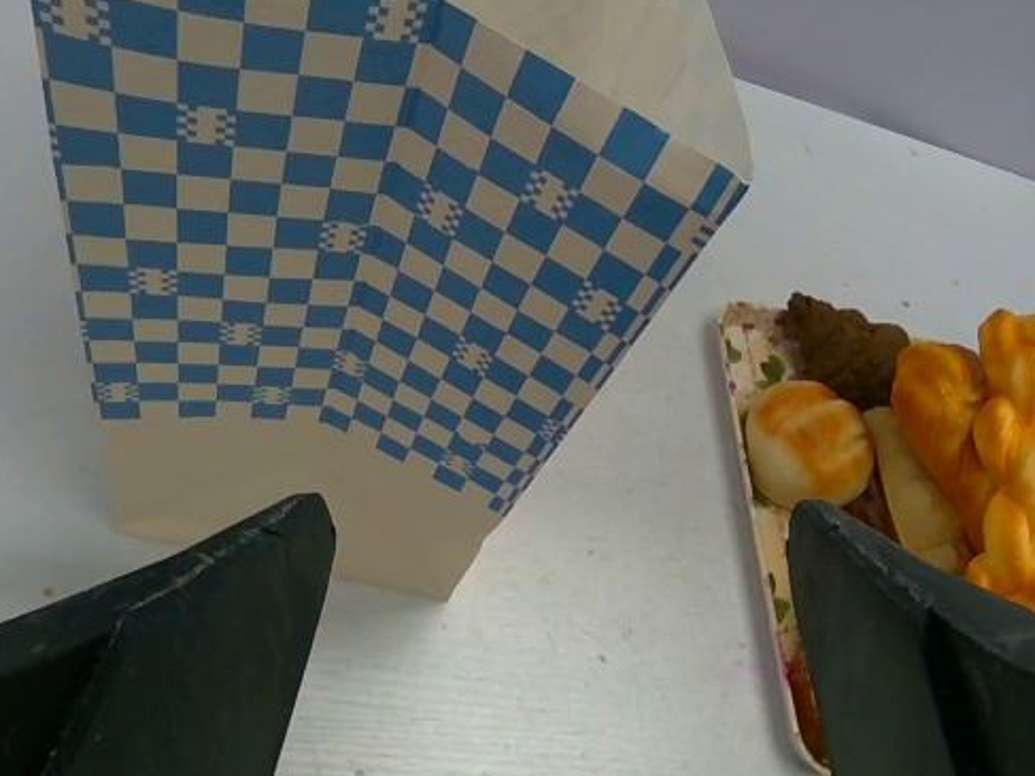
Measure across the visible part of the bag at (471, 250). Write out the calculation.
Real span ≈ 15.6 cm
Edge pixels: (71, 250), (700, 250)
Span in the image = 700 - 71 = 629 px
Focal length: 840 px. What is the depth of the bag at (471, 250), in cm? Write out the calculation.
Depth = focal length · real span / span in the image = 840 · 15.6 / 629 = 20.8 cm
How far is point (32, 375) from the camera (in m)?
0.377
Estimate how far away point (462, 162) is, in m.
0.199
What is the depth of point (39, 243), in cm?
40.9
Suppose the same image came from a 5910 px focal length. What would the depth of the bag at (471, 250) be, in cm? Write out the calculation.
Depth = focal length · real span / span in the image = 5910 · 15.6 / 629 = 146.6 cm
